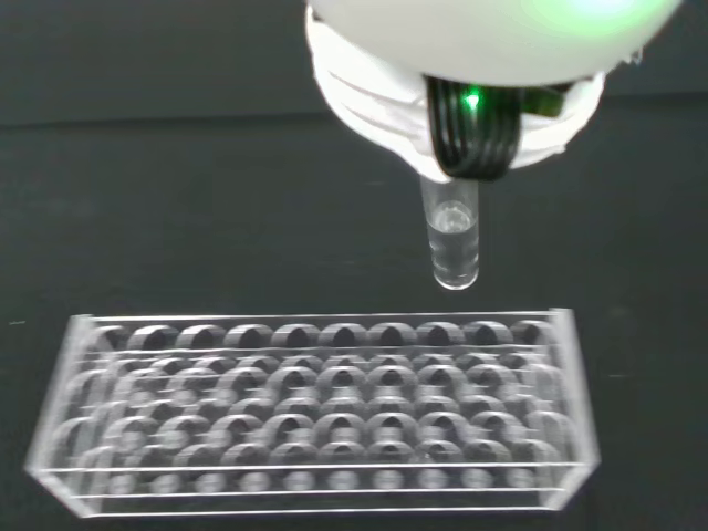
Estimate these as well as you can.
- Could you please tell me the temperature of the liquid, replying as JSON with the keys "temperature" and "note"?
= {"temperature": null, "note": "The liquid's temperature can't be told from a photo."}
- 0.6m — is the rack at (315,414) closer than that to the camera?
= Yes
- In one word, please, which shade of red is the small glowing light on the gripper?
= Green
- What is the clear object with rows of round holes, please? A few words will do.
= A test tube rack
